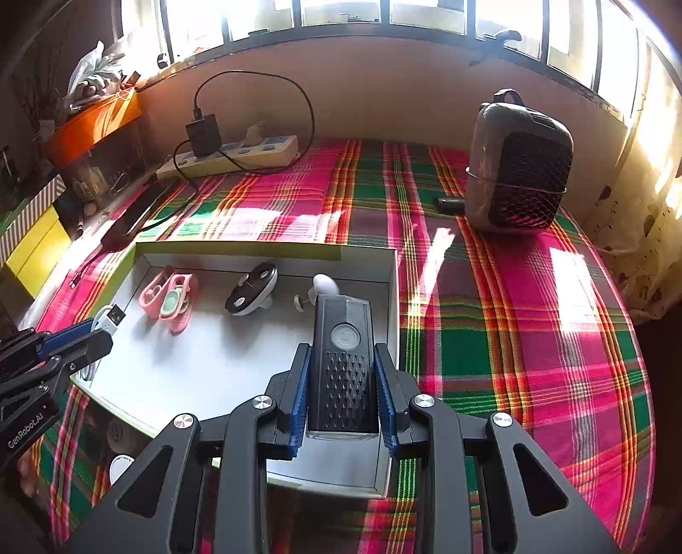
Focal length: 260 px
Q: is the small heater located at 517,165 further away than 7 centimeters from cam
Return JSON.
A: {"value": true}
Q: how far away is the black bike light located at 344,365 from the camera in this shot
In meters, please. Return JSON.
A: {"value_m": 0.100}
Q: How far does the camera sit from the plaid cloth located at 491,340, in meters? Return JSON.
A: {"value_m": 0.161}
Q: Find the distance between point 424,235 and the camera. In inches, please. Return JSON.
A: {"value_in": 9.2}
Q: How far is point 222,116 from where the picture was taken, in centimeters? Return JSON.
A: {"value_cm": 39.1}
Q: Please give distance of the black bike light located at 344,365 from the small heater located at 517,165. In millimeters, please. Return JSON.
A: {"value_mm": 212}
